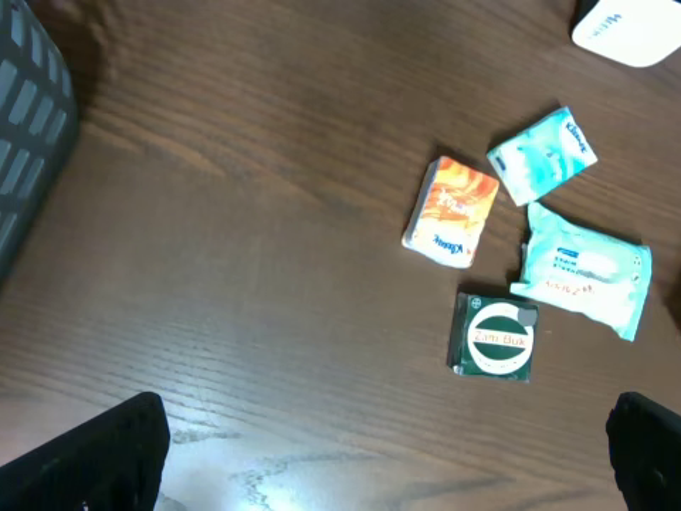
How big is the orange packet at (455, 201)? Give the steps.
Physical size ≈ 7.4 cm
Edge pixels: (434, 258), (468, 168)
Size in pixels = √((468 - 434)² + (258 - 168)²) = 96 px
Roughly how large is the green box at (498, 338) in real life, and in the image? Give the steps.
Physical size ≈ 6.6 cm
Edge pixels: (451, 332), (534, 343)
Size in pixels = √((534 - 451)² + (343 - 332)²) = 84 px
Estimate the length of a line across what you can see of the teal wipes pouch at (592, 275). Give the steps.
Physical size ≈ 10.9 cm
Edge pixels: (527, 250), (645, 297)
Size in pixels = √((645 - 527)² + (297 - 250)²) = 127 px
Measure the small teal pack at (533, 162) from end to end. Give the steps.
Physical size ≈ 7.7 cm
Edge pixels: (502, 182), (582, 133)
Size in pixels = √((582 - 502)² + (182 - 133)²) = 94 px
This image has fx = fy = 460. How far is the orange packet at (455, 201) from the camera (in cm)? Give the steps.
Depth = focal length × physical size / size in pixels = 460 × 7.4 / 96 = 35.5 cm
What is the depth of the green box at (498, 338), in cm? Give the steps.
Depth = focal length × physical size / size in pixels = 460 × 6.6 / 84 = 36.1 cm
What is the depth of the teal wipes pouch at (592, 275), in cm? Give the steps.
Depth = focal length × physical size / size in pixels = 460 × 10.9 / 127 = 39.5 cm
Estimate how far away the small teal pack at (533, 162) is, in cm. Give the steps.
Depth = focal length × physical size / size in pixels = 460 × 7.7 / 94 = 37.7 cm
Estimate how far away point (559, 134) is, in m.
0.371
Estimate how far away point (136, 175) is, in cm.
32.8
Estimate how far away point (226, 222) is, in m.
0.341
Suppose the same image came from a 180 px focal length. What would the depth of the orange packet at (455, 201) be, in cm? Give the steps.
Depth = focal length × physical size / size in pixels = 180 × 7.4 / 96 = 13.9 cm
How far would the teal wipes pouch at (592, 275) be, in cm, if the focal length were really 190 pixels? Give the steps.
Depth = focal length × physical size / size in pixels = 190 × 10.9 / 127 = 16.3 cm
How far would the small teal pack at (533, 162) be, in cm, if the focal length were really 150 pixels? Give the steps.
Depth = focal length × physical size / size in pixels = 150 × 7.7 / 94 = 12.3 cm
